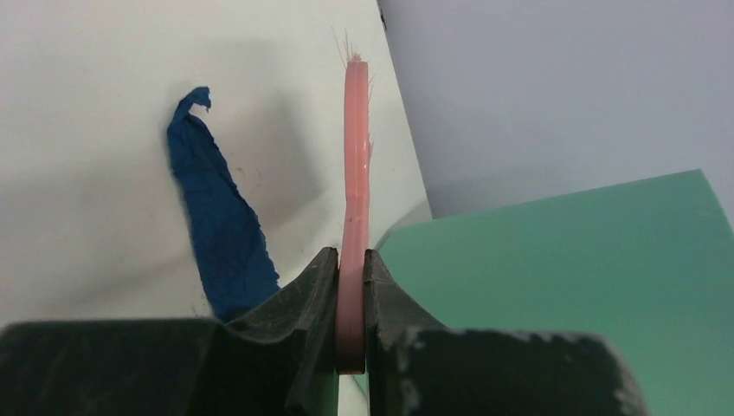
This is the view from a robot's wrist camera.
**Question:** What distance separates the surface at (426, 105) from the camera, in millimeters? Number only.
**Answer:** 523

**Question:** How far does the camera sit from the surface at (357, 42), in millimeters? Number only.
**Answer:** 399

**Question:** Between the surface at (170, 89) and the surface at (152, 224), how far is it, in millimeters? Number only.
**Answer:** 82

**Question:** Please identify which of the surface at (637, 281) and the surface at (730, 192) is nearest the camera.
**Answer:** surface at (637, 281)

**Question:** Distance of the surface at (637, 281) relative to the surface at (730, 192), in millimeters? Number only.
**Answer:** 273

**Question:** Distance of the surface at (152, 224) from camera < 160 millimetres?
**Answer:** nope

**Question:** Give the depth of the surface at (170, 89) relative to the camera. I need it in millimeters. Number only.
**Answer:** 223

